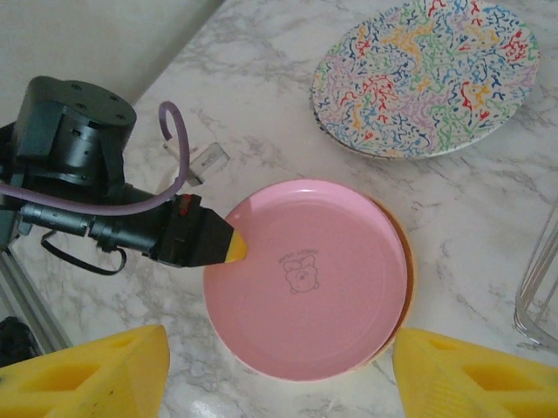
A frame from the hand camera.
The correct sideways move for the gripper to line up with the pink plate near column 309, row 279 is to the right.
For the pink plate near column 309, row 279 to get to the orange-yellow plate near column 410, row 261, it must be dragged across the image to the right.
